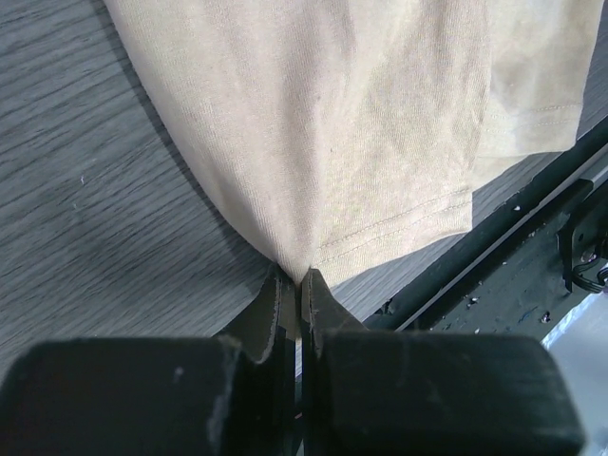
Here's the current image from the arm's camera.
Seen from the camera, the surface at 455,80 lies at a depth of 15.5 centimeters.
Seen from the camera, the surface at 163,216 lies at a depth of 12.3 centimeters.
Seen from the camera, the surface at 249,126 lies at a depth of 11.9 centimeters.
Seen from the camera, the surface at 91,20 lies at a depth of 9.8 centimeters.
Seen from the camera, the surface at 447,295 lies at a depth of 23.3 centimeters.
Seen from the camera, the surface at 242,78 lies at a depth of 11.5 centimeters.
